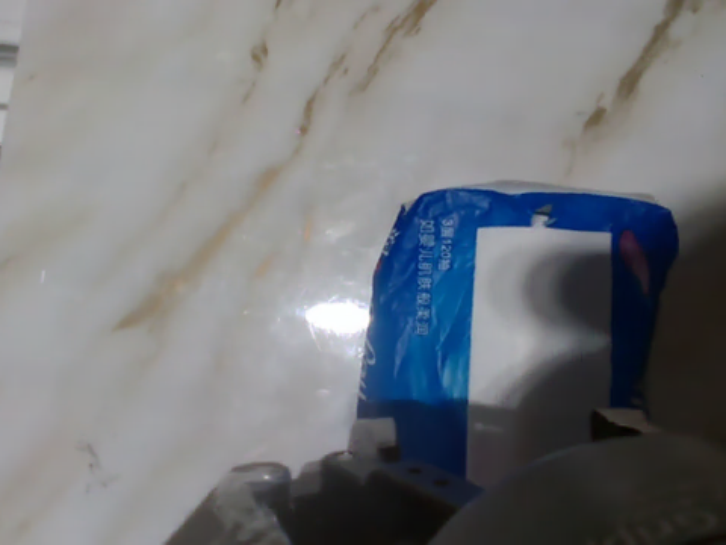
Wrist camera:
How far does the surface at (58, 191) sit from the surface at (487, 59)?
0.190 m
Order the surface at (586, 82) and the surface at (515, 394) by distance to the camera: which is closest?
the surface at (515, 394)
Determine whether the surface at (507, 249) or the surface at (723, 112) is closer to the camera.
the surface at (507, 249)
Quick check: how far is the surface at (507, 249) from the surface at (586, 82)?
0.097 m
